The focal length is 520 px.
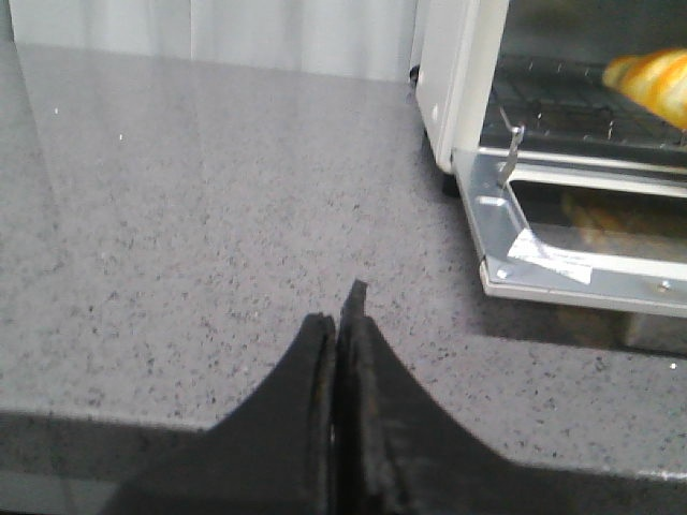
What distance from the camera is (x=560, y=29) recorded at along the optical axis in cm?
56.9

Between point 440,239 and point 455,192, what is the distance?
0.071 metres

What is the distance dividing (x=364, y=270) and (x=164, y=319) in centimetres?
11.1

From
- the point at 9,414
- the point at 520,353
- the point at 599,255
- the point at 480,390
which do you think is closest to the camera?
the point at 9,414

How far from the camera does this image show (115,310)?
0.827 feet

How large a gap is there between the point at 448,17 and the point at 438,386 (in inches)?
11.57

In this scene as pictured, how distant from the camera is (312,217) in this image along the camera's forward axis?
1.166 ft

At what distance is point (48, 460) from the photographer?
0.667 ft

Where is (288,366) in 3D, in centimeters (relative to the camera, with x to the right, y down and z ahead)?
(-1.0, 2.4, 9.5)

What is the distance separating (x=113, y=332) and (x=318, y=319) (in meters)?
0.156

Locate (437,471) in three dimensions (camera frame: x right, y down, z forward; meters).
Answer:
(0.011, 0.028, 0.062)

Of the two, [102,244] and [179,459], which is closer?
[179,459]

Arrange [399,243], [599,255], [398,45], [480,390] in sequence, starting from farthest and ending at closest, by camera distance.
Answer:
[398,45] > [399,243] > [599,255] > [480,390]

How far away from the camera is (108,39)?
745 millimetres

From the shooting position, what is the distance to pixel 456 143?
0.375 metres

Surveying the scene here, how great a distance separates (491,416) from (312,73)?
627 millimetres

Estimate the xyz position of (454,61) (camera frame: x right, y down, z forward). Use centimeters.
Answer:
(7.5, -11.7, 35.8)

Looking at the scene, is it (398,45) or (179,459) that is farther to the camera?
(398,45)

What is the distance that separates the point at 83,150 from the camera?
0.422 metres

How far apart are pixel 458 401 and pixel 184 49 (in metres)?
0.681

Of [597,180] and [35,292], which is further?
[597,180]

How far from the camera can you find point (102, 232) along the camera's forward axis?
12.38 inches

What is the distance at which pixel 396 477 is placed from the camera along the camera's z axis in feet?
0.200
